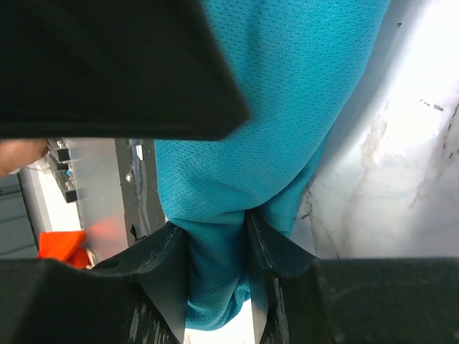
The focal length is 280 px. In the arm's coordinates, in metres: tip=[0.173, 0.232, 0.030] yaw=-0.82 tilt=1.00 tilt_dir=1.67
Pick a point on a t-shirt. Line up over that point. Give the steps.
T-shirt: at (272, 107)
Going straight down, the gripper lands at: (250, 199)
Error right in the image ≈ 0.048 m
Error up in the image ≈ 0.058 m
Image right, in the arm's axes = (cos(yaw), sin(yaw)) = (cos(-0.82), sin(-0.82)) = (0.682, -0.731)
Image up, in the arm's axes = (-sin(yaw), cos(yaw)) = (0.731, 0.682)
Move = error right × image right + error up × image up = 0.048 × (0.682, -0.731) + 0.058 × (0.731, 0.682) = (0.075, 0.004) m
Goal = tip + move = (0.173, 0.232) + (0.075, 0.004) = (0.248, 0.236) m
Distance to move = √(0.075² + 0.004²) = 0.075 m
Lined up before the move (within 0.02 m)? 0.075 ≥ 0.02, so no
